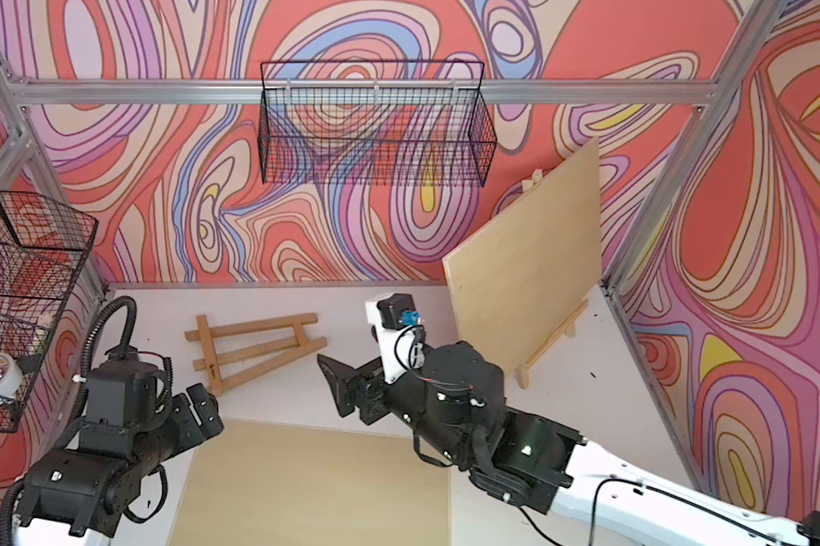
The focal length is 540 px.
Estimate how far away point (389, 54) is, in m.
0.89
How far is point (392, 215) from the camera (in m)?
1.13
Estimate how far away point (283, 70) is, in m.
0.91
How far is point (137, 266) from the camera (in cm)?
122.4
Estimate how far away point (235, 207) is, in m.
1.11
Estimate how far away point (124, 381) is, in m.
0.51
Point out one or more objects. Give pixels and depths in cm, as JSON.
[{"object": "patterned tape roll", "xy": [0, 372], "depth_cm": 72.8}]
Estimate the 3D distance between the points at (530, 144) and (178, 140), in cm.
65.7
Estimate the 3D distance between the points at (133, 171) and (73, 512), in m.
0.78
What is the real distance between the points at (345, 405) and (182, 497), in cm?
45.9
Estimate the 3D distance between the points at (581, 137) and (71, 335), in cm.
109.5
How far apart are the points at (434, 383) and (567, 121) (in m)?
0.75
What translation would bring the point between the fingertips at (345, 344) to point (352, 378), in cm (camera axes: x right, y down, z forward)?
0.5, 3.5, -9.2
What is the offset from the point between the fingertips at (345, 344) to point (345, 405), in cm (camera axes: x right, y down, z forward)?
-0.2, 6.5, -7.6
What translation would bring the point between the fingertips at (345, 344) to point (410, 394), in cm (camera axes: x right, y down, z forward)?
6.5, 5.0, -10.4
